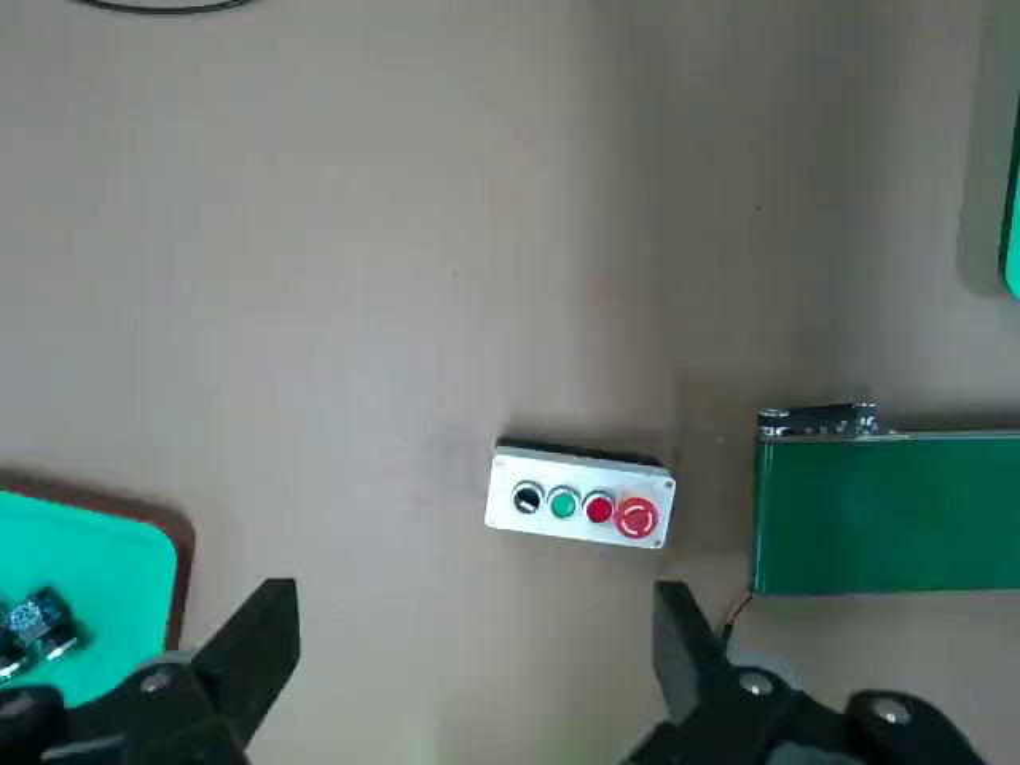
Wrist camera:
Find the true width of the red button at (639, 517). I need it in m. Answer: Around 0.038 m, I'd say.
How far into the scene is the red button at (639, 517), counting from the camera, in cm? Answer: Estimated at 55.3 cm.
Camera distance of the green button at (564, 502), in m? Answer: Approximately 0.563 m.
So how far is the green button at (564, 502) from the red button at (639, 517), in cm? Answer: It comes to 6.8 cm.
